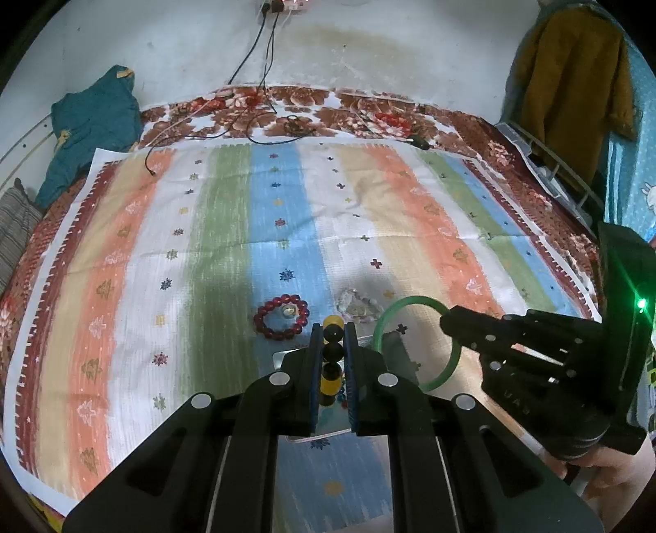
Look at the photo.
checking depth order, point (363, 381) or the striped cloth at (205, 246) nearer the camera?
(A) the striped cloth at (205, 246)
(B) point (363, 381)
B
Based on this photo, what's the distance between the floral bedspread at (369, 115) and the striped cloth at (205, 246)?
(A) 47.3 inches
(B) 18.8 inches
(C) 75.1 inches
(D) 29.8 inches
D
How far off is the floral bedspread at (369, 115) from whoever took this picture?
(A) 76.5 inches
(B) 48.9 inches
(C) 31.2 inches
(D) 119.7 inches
C
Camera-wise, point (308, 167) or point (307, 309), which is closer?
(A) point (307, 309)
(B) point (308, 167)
A
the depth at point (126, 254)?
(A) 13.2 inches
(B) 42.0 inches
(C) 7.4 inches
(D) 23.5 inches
A
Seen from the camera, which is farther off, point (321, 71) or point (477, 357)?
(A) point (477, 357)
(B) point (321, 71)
B
